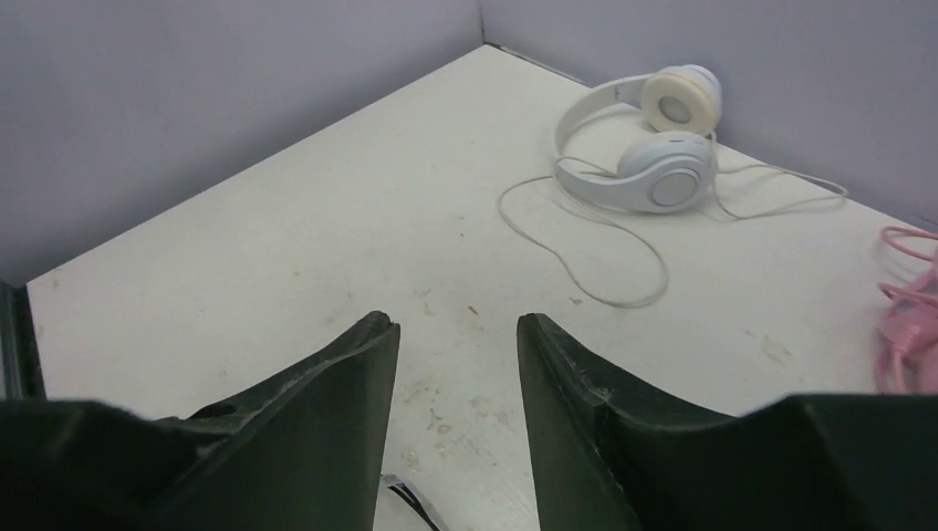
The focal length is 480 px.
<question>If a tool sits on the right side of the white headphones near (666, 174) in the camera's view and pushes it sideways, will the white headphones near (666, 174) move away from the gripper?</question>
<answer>No</answer>
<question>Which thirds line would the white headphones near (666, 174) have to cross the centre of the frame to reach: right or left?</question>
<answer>Left</answer>
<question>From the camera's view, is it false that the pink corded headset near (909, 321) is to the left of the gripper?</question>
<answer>Yes</answer>
